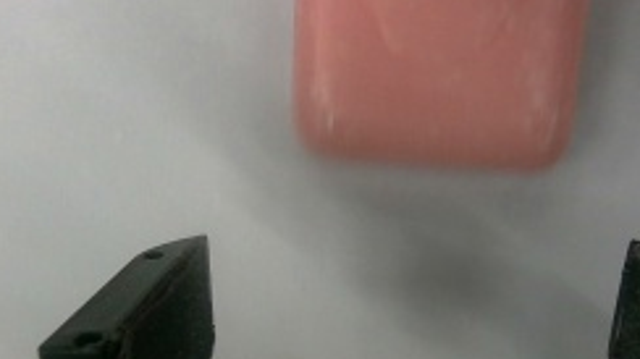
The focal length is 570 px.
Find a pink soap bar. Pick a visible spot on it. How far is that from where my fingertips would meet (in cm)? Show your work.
Where the fingertips would meet: pixel (400, 281), depth ≈ 11.2 cm
Pink soap bar: pixel (439, 17), depth ≈ 9.8 cm
Ahead = object depth - fingertip depth = 9.8 - 11.2 = -1.4 cm
Right of the fingertips ≈ 0.6 cm
Down from the fingertips ≈ -4.6 cm
Distance = sqrt(ahead^2 + right^2 + down^2) = sqrt((-1.4)^2 + 0.6^2 + (-4.6)^2) = 4.8 cm
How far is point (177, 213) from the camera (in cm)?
14.3
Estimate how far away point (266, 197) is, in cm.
14.0
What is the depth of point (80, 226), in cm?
14.7
